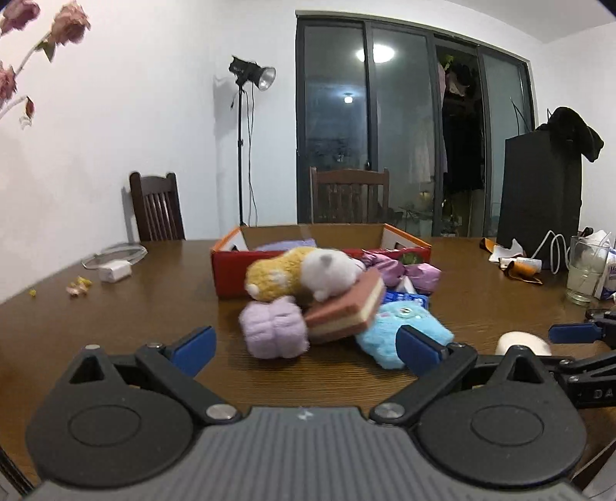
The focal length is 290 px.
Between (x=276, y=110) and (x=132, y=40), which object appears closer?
(x=132, y=40)

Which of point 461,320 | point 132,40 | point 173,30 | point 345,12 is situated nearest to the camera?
point 461,320

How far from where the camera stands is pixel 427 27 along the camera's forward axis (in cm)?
169.9

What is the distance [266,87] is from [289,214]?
935 millimetres

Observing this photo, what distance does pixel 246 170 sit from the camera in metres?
1.987

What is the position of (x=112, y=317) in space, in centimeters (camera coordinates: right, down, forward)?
(-27.2, 8.3, 33.4)

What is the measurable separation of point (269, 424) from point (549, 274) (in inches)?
27.12

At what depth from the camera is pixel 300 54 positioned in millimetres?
1847

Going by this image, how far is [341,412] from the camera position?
62mm

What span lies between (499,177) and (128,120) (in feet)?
8.987

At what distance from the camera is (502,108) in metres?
1.949

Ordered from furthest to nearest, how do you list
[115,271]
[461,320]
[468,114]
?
[468,114] > [115,271] > [461,320]

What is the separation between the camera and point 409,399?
0.217ft

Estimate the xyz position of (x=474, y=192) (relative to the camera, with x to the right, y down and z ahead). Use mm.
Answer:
(1616, -627, 2388)

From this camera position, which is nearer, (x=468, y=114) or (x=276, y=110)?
(x=276, y=110)

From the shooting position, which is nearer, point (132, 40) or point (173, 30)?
point (132, 40)

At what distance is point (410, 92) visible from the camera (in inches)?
78.00

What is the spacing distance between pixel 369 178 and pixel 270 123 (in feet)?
3.208

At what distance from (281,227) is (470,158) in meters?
2.378

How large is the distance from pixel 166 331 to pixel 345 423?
31.3 cm

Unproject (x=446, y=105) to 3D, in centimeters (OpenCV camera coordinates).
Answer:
(125.7, -137.3, 210.5)

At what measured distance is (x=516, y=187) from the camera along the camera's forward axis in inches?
24.13

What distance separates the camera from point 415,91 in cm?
197.5
